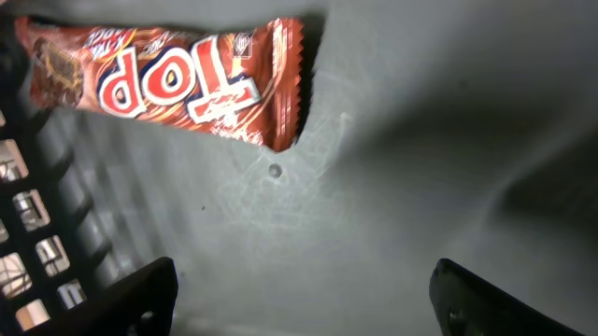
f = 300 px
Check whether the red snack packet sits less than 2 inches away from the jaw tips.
No
